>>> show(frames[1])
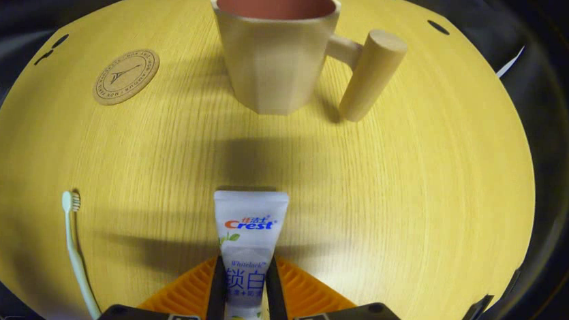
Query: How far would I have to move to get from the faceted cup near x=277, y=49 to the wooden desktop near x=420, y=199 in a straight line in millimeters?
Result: 167 millimetres.
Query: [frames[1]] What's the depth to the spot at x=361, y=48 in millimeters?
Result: 105 millimetres.
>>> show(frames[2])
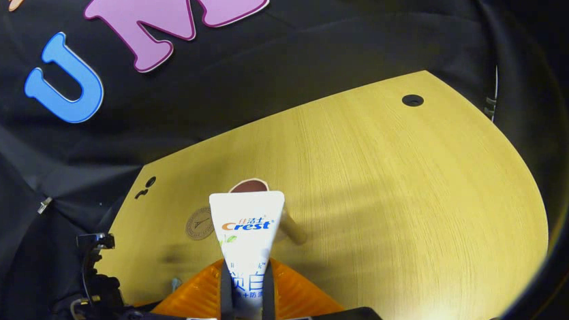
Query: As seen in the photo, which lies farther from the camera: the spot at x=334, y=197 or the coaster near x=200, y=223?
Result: The coaster near x=200, y=223.
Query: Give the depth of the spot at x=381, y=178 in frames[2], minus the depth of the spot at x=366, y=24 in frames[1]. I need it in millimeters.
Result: 103 millimetres.
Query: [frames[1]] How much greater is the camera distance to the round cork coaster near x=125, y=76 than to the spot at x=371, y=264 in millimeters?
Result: 45 millimetres.
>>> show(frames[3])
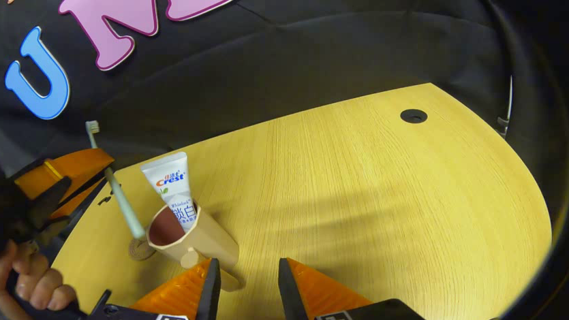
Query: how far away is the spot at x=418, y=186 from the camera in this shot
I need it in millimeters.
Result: 239 millimetres.
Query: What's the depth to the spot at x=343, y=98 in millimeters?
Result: 484 millimetres.
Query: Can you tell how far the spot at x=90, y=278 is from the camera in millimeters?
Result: 259 millimetres.
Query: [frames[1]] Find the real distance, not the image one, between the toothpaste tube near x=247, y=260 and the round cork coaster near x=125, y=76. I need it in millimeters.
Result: 246 millimetres.
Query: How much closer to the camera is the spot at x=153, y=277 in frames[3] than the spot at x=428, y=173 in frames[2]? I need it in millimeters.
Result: 57 millimetres.
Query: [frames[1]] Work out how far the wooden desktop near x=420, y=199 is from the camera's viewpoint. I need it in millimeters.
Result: 159 millimetres.
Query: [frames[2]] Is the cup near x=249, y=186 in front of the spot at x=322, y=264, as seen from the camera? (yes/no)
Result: No.
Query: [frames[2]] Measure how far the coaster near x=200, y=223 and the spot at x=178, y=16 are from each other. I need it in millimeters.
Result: 524 millimetres.
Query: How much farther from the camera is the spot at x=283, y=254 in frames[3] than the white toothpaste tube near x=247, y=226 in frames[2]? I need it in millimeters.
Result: 102 millimetres.
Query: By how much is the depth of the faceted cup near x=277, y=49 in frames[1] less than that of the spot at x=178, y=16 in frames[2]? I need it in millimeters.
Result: 223 millimetres.
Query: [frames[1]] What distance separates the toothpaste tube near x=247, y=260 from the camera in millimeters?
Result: 114 millimetres.
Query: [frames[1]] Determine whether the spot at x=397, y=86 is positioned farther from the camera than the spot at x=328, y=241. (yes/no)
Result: Yes.
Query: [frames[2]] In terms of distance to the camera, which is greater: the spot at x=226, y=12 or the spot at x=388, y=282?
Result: The spot at x=226, y=12.
